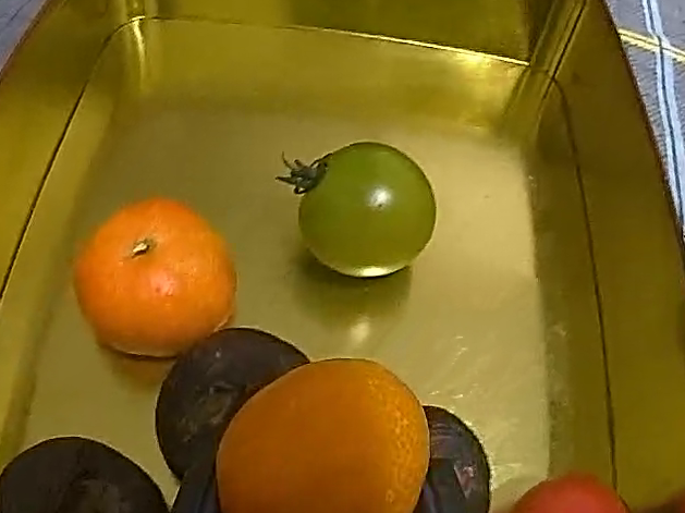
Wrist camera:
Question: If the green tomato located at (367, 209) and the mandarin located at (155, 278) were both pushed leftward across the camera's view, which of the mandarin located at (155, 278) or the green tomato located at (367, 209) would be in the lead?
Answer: the mandarin

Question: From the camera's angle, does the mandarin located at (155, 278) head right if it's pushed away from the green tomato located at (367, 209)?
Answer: no

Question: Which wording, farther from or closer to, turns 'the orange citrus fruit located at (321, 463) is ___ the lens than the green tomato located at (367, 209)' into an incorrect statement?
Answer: farther from

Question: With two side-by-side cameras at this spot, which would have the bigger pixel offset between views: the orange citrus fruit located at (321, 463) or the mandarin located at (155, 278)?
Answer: the orange citrus fruit

